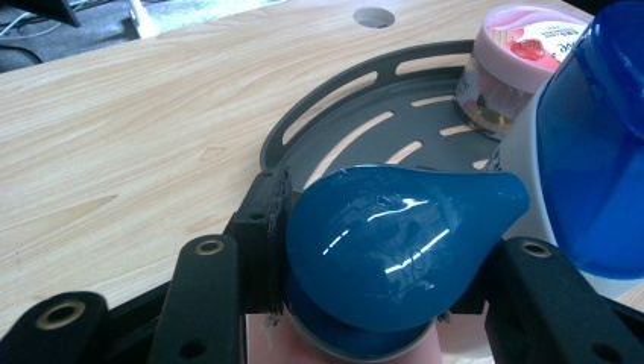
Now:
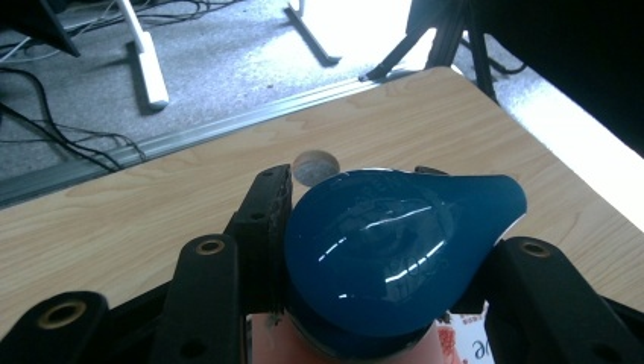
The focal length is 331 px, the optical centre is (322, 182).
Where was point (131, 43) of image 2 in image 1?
[127, 19]
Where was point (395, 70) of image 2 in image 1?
hidden
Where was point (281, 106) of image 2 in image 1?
hidden
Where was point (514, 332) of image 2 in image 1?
on the gripper
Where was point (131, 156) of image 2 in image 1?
hidden
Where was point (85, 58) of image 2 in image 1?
[82, 34]
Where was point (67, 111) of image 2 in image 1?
hidden
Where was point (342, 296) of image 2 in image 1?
moved
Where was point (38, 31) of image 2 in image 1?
[37, 5]
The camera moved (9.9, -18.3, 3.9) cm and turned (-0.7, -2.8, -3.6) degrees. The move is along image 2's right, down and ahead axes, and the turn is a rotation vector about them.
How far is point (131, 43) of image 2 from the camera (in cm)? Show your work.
Match in image 1: (127, 19)
Lens distortion: small
Corrected for the turn = (127, 19) rotated by (0.7, 2.8, 3.6) degrees = (157, 7)
Shift in y = 7 − 43 = -36 px
Pixels from centre = 7 − 182 = -175 px
Depth = (focal length × move down − pixels from centre × move ahead) / shift = (331 × (-18.3) − (-175) × 3.9) / (-36) = (-6057.3 − (-682.5)) / (-36) = -5374.8 / (-36) = 149.3 cm
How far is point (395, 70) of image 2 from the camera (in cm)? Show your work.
Match in image 1: hidden, so can't triangulate
Depth ≈ 139.3 cm
